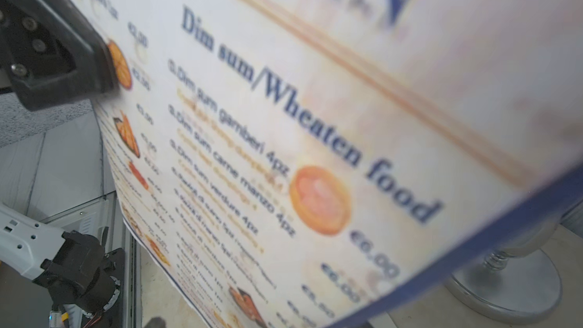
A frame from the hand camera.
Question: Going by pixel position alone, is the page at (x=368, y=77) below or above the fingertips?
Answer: above

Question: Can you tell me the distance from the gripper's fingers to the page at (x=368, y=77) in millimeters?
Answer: 86 mm

